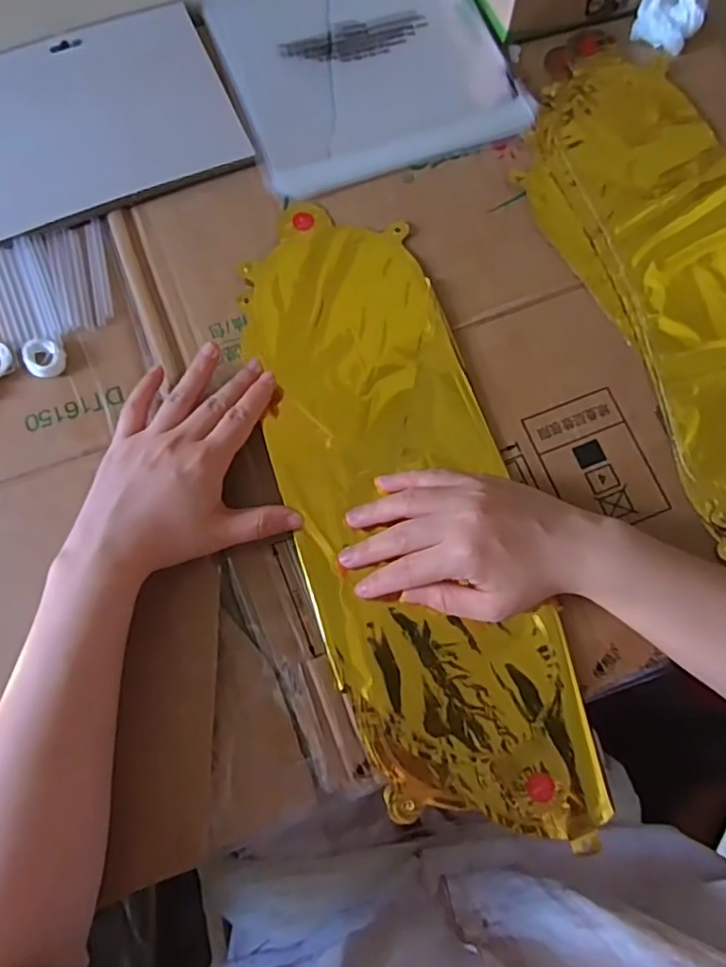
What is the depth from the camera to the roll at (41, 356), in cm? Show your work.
Edge pixels: (21, 359), (66, 359)
Physical span across the line of sight ≈ 3.0 cm
Span in the image = 66 - 21 = 45 px
Focal length ≈ 630 px
Distance from the camera = focal length * physical span / span in the image = 630 * 3.0 / 45 = 42.0 cm
